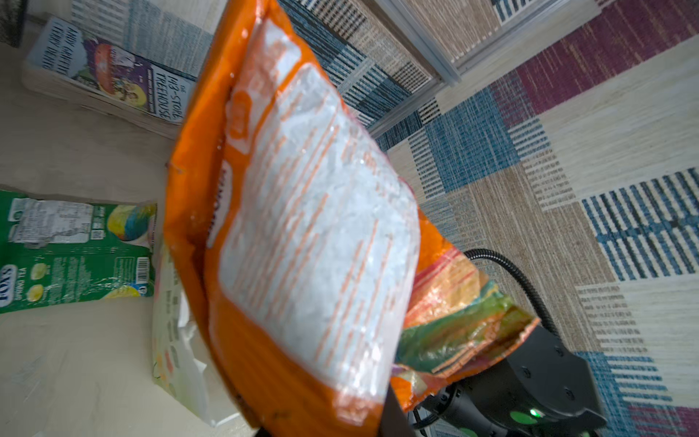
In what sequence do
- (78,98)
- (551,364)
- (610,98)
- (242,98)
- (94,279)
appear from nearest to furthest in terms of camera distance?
(242,98) → (551,364) → (94,279) → (78,98) → (610,98)

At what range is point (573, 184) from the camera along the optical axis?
0.527m

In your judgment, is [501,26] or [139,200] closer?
[139,200]

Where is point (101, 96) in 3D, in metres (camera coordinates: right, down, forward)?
(-0.367, -0.169, 0.382)

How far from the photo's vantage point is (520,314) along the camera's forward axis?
9.7 centimetres

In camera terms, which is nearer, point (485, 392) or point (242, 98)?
point (242, 98)

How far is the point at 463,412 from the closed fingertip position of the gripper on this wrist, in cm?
20.0

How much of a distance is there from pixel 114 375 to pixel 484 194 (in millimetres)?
802

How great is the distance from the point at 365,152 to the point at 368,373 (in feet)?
0.159

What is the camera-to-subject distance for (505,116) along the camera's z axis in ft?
2.044

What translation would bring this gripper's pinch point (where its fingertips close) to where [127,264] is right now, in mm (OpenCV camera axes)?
(-298, 20, 257)

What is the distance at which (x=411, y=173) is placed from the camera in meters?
0.809

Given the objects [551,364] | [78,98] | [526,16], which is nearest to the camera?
[551,364]

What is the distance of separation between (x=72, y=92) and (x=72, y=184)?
0.132m

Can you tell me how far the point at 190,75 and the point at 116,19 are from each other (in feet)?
0.465

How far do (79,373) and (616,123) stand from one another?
96.7 cm

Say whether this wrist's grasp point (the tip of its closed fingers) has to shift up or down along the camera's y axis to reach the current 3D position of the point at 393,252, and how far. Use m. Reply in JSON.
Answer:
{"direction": "up", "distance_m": 0.041}

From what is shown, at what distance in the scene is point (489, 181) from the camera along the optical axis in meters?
0.642

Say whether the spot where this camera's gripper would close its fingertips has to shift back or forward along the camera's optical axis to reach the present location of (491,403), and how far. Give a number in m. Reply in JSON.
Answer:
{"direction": "forward", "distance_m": 0.090}

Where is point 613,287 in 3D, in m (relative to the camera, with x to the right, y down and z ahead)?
(0.547, 0.140, 0.479)

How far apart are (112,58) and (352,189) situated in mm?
586

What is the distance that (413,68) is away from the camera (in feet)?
2.272

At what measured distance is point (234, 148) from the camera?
63 millimetres

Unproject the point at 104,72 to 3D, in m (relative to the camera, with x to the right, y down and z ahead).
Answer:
(-0.382, -0.216, 0.403)

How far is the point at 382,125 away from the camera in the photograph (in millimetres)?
879

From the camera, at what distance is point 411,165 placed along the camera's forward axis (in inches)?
31.80

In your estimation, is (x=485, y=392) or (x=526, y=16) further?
(x=526, y=16)
